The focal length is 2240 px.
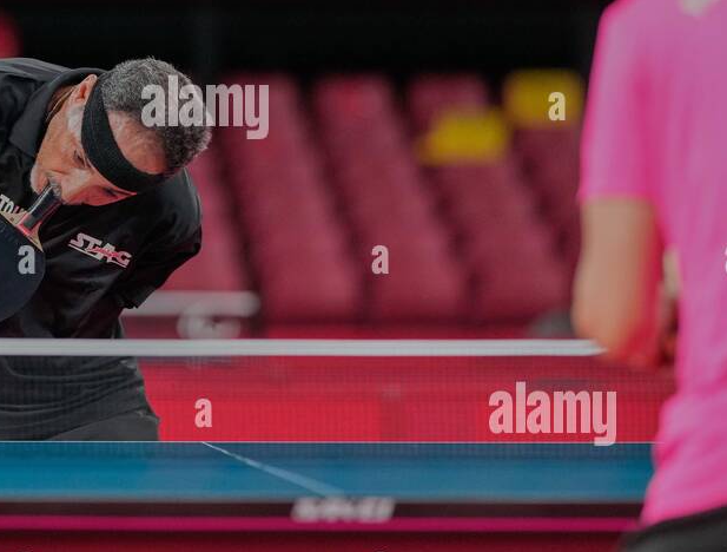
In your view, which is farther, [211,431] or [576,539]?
[211,431]

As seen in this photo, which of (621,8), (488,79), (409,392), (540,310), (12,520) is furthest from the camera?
(488,79)

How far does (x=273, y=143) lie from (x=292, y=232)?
2.22 ft

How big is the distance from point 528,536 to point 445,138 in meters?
6.70

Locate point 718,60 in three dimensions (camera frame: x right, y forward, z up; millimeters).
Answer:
(345, 2210, 210)

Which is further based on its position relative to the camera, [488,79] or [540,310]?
[488,79]

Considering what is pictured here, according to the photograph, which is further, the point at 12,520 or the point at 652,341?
the point at 12,520

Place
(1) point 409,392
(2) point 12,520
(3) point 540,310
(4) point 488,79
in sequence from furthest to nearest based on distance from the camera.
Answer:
(4) point 488,79
(3) point 540,310
(1) point 409,392
(2) point 12,520

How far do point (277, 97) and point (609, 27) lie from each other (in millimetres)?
7727

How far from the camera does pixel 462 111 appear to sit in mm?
10189

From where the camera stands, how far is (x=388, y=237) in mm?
9017

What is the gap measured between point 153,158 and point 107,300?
499 mm

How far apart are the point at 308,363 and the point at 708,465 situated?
9.74ft

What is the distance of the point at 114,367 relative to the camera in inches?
164

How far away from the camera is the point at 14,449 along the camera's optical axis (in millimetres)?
3950

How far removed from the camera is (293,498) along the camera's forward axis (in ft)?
11.1

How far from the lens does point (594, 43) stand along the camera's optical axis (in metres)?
10.9

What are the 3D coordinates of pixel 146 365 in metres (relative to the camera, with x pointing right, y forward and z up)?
(-0.46, 4.76, -0.19)

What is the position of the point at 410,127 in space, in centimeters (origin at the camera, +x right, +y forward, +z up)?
(22, 1035, 68)

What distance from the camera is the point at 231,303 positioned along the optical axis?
818 cm

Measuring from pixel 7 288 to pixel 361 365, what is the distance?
1.58 m

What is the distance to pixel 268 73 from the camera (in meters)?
10.9

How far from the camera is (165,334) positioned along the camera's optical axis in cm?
795
